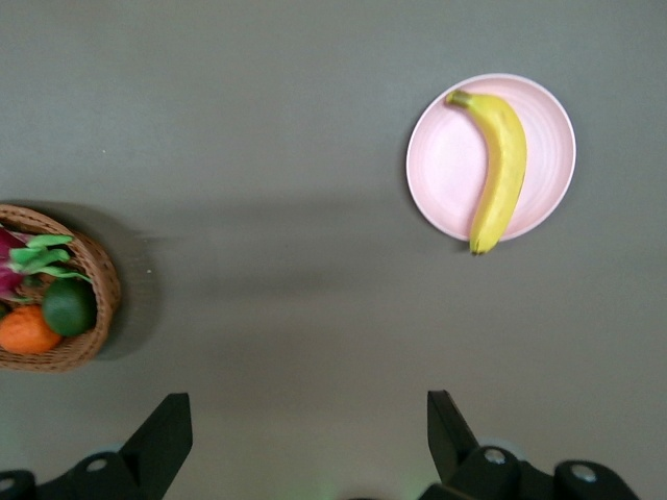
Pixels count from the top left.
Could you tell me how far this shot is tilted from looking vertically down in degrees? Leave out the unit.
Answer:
16
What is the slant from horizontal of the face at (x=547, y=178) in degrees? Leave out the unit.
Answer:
19
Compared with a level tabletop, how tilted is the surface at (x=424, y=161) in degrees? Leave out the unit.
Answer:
15
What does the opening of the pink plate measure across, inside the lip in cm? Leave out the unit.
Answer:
18.4
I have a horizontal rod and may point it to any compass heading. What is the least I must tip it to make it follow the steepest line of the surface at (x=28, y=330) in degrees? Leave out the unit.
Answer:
14
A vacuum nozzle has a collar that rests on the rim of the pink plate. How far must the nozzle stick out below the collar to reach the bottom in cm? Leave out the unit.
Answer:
1.4
